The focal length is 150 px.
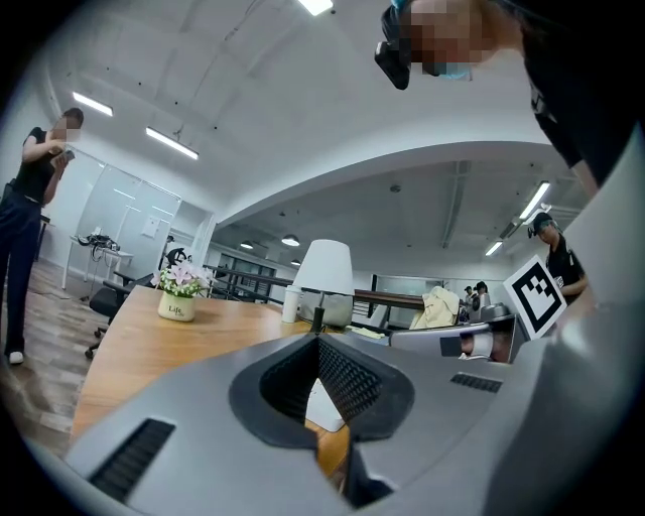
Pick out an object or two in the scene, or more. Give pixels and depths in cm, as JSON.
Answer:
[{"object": "lamp", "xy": [328, 272], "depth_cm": 44.6}]

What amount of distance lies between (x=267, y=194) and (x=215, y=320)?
7.174 feet

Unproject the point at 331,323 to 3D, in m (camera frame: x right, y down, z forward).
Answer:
(0.062, 0.342, 0.766)

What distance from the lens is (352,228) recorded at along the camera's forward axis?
476.8 cm

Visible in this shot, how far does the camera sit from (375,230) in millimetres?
4615

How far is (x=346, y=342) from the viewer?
0.092 meters

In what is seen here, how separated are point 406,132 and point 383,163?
16.10 inches

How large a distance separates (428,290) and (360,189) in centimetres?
462.9

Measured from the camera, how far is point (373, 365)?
0.200 feet

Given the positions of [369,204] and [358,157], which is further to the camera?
[369,204]

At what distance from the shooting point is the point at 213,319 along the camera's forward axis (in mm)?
478

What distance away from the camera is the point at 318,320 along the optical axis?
1.633ft

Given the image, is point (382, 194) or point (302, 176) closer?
point (302, 176)

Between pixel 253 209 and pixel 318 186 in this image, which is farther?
pixel 253 209

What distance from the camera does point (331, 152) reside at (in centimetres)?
160.3

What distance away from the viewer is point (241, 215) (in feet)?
9.577

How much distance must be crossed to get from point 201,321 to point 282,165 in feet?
8.309

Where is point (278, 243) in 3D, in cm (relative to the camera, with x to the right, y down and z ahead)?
(-173.0, -64.5, 630.3)
